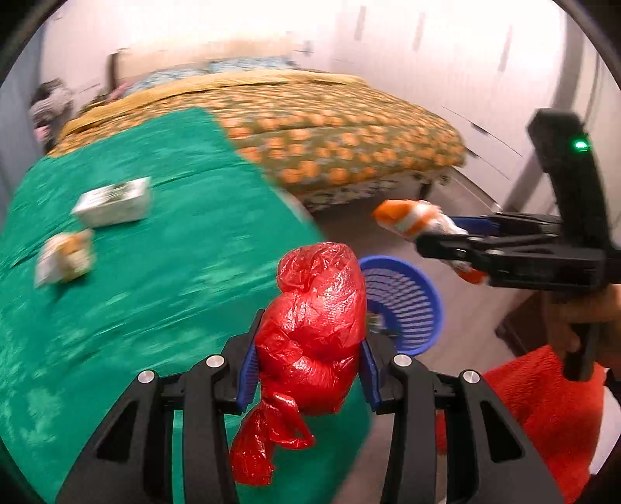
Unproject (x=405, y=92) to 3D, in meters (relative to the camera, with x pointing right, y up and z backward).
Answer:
(0.846, 1.489, -1.615)

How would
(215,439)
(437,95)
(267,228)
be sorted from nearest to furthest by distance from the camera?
(215,439) < (267,228) < (437,95)

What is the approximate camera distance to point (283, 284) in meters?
0.112

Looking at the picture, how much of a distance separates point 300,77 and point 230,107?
30.09 inches

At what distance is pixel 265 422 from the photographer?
83mm

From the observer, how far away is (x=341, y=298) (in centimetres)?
10.1

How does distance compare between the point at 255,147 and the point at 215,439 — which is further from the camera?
the point at 255,147

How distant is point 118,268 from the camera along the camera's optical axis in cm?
20.2

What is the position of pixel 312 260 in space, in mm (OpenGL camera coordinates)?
(1, -1, -116)

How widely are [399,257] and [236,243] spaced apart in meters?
0.815

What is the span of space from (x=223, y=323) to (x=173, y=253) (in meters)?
0.105

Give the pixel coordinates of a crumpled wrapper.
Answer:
(64, 258)

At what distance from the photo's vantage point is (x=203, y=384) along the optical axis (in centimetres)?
6.2

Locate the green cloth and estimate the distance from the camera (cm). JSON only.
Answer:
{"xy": [155, 310], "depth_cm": 17.9}

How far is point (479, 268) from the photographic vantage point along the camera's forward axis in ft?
0.347

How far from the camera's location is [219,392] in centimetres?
6.3

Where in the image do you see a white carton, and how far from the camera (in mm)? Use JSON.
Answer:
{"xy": [113, 202], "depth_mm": 218}

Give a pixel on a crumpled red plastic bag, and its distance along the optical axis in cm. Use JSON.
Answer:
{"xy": [318, 333], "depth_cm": 9.0}

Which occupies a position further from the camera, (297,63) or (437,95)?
(297,63)

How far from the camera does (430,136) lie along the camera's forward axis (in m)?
0.806

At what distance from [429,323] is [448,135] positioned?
2.970ft

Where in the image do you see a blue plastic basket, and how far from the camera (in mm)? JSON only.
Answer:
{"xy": [408, 306], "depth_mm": 606}
